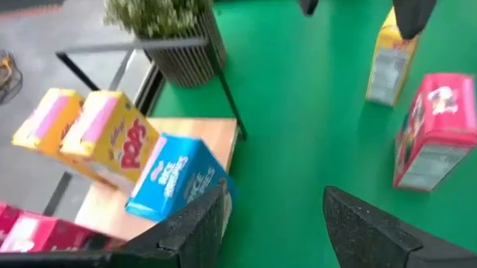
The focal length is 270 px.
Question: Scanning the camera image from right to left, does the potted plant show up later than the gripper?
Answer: yes

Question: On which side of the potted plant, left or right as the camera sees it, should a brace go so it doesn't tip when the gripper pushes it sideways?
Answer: left

